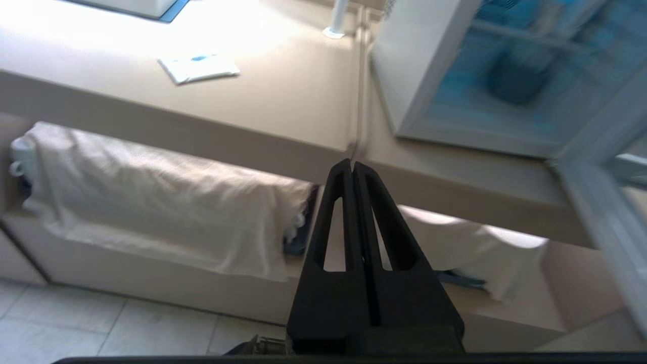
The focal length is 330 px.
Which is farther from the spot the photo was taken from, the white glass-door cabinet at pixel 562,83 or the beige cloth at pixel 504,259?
beige cloth
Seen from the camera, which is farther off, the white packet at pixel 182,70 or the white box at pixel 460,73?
white box
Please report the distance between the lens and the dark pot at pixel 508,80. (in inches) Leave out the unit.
27.0
